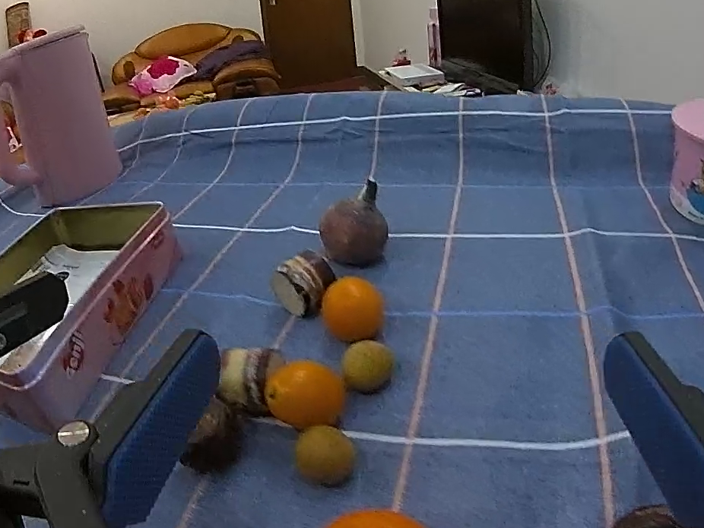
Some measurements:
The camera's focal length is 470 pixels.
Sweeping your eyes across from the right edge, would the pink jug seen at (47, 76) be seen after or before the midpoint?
after

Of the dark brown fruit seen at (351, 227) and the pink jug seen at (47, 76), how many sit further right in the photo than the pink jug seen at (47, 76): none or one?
one

